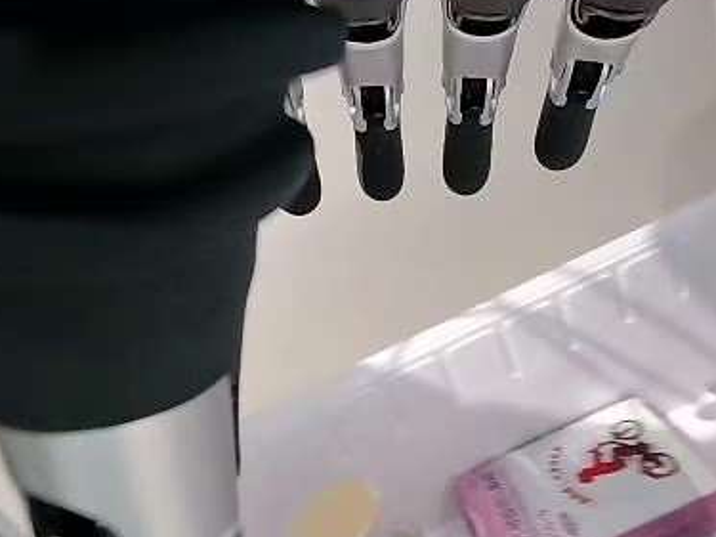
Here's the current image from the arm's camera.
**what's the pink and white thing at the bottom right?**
a box or packet with a red bike-like graphic

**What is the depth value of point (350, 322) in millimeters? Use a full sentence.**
As far as I can tell, point (350, 322) is 581 millimetres from the camera.

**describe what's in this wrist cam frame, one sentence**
A robot hand with black-tipped fingers is over a pale surface beside a translucent white plastic bin, which holds a pink and white box with a red picture on it and a blurry yellowish object.

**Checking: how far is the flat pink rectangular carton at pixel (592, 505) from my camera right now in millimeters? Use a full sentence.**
As far as I can tell, the flat pink rectangular carton at pixel (592, 505) is 247 millimetres from the camera.

